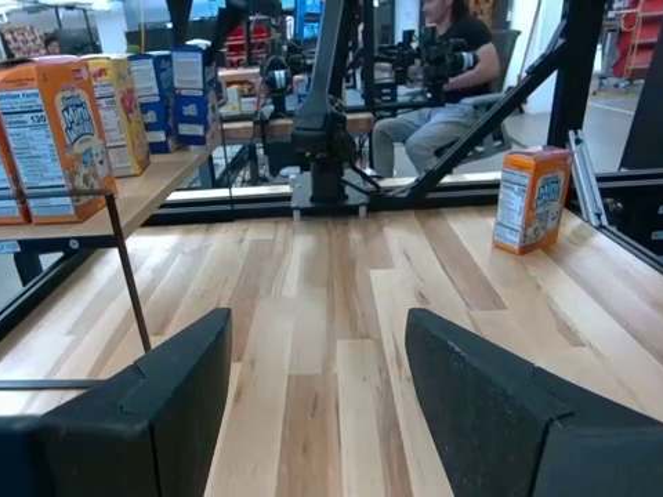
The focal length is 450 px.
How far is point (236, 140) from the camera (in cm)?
179.8
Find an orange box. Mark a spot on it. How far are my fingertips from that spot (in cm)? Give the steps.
Where the fingertips would meet: pixel (326, 330), depth ≈ 11.0 cm
Orange box: pixel (535, 181), depth ≈ 51.6 cm
Ahead = object depth - fingertip depth = 51.6 - 11.0 = 40.6 cm
Right of the fingertips ≈ 28.0 cm
Down from the fingertips ≈ -10.2 cm
Distance = sqrt(ahead^2 + right^2 + down^2) = sqrt(40.6^2 + 28.0^2 + (-10.2)^2) = 50.4 cm
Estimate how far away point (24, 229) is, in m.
0.356
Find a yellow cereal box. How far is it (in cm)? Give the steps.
Position in the image: (108, 66)
Edge pixels: (104, 55), (134, 174)
Span in the image = sqrt((134 - 104)^2 + (174 - 55)^2) = 123 px
True span ≈ 12.1 cm
Distance from the camera = focal length * true span / span in the image = 450 * 12.1 / 123 = 44.3 cm
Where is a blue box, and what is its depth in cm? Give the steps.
Position in the image: (196, 108)
Edge pixels: (194, 45), (198, 146)
Span in the image = sqrt((198 - 194)^2 + (146 - 45)^2) = 101 px
True span ≈ 12.3 cm
Distance from the camera = focal length * true span / span in the image = 450 * 12.3 / 101 = 54.8 cm
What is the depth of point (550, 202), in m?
0.542
